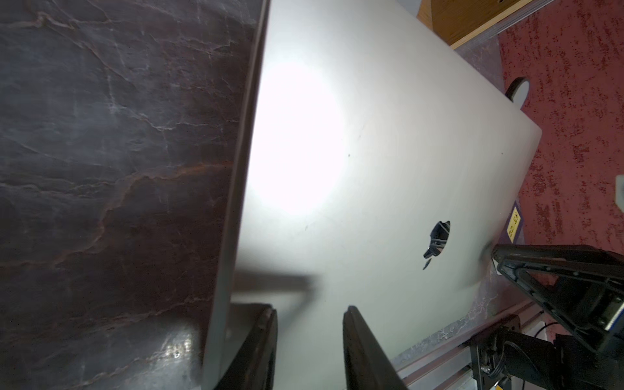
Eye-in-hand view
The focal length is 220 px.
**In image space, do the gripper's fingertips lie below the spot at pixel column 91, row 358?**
No.

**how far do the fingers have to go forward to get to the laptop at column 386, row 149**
About 42 millimeters along the axis.

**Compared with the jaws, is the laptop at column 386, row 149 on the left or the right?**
Should be right.

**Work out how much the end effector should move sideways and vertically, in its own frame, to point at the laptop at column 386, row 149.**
Move the gripper 38 millimeters to the right and 58 millimeters up.

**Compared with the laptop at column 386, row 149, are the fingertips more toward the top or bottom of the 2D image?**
The fingertips are closer to the bottom edge than the laptop at column 386, row 149.

